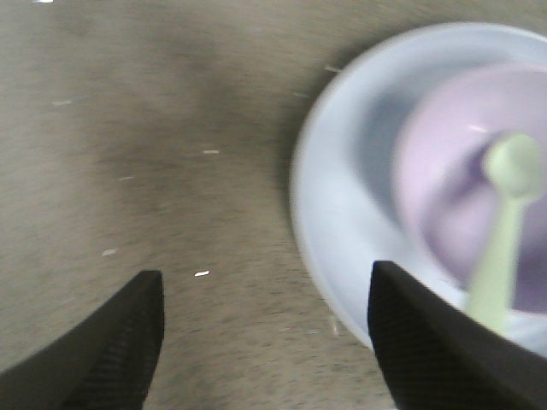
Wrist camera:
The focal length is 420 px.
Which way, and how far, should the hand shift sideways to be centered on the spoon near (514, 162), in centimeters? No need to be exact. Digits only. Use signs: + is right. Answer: 16
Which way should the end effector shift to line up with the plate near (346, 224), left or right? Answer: right
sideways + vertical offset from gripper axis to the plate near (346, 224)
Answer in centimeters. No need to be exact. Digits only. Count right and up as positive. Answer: (6, -5)
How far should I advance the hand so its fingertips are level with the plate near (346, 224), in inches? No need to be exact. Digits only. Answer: 6
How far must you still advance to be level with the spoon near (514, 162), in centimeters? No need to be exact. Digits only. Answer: 16
